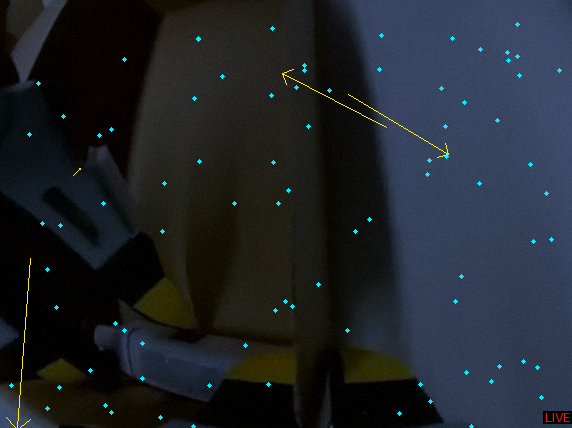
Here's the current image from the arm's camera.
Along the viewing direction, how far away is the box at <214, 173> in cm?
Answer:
18.6 centimetres
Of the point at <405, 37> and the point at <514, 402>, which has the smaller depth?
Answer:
the point at <514, 402>
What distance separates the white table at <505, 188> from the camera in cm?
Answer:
14.0 centimetres
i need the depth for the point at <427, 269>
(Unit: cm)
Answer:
14.3 centimetres
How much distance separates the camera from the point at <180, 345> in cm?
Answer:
14.7 centimetres
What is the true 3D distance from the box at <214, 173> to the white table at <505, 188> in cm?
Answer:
16.3 centimetres
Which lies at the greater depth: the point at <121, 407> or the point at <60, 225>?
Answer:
the point at <121, 407>
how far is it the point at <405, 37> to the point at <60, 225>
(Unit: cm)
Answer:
21.0 centimetres
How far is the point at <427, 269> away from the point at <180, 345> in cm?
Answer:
12.8 centimetres
